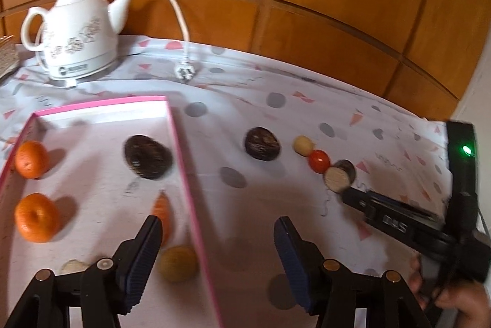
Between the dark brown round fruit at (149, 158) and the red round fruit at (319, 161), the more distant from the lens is the red round fruit.
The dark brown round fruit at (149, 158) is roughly 1.8 in across.
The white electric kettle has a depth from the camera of 10.5 in.
